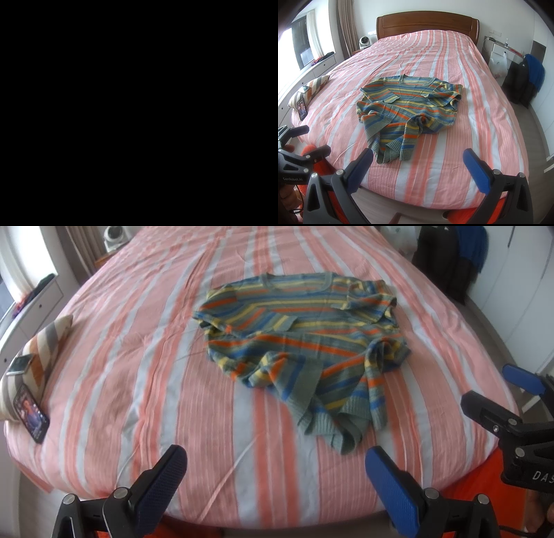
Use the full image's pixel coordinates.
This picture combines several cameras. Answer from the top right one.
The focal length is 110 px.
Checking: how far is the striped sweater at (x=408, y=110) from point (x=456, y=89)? About 23.3 centimetres.
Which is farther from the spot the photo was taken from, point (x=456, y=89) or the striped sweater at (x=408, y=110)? Point (x=456, y=89).
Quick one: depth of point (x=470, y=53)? About 96.9 centimetres.
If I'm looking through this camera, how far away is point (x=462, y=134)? About 29.9 centimetres.
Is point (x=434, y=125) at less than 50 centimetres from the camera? Yes.
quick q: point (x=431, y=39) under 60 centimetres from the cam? No.
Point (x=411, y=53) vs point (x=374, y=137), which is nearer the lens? Point (x=374, y=137).
